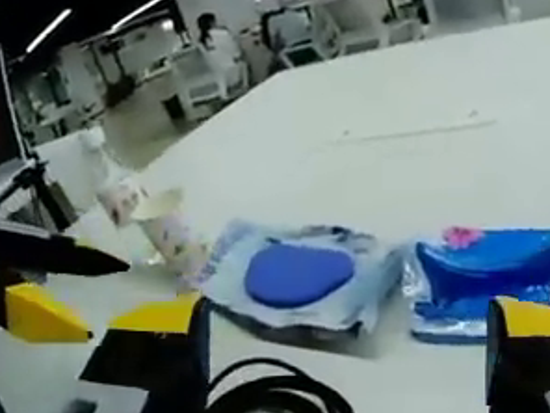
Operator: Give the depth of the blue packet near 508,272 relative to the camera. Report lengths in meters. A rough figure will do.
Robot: Maybe 0.23m.
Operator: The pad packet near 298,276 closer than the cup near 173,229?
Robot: Yes
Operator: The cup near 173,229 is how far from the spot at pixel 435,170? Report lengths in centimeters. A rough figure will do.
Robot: My estimate is 29cm.
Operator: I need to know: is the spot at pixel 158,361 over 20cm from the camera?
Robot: No
